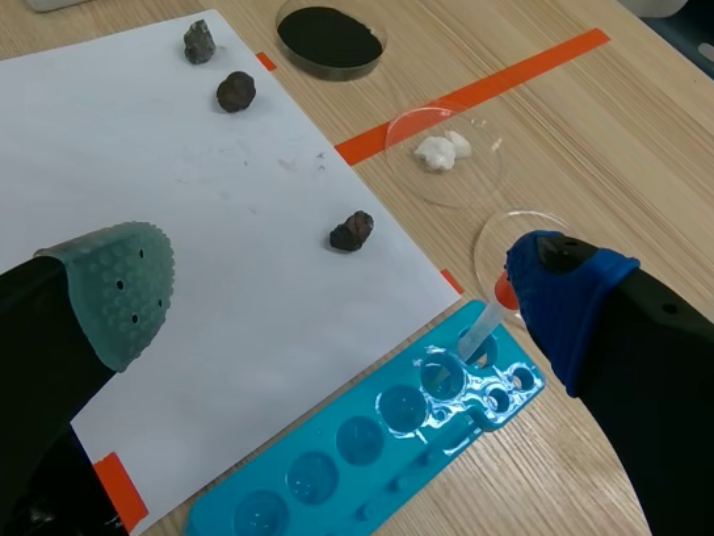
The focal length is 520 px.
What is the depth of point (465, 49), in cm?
45.1
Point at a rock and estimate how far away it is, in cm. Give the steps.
Location: (238, 92)
Endpoints: (222, 107), (251, 78)
Apparent size = √((251 - 222)² + (107 - 78)²) = 41 px
True size ≈ 2.8 cm
Distance from the camera = focal length · true size / apparent size = 520 · 2.8 / 41 = 35.5 cm
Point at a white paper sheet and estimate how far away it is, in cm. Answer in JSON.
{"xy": [91, 135], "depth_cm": 32.4}
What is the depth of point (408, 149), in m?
0.38
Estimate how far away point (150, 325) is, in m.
0.11
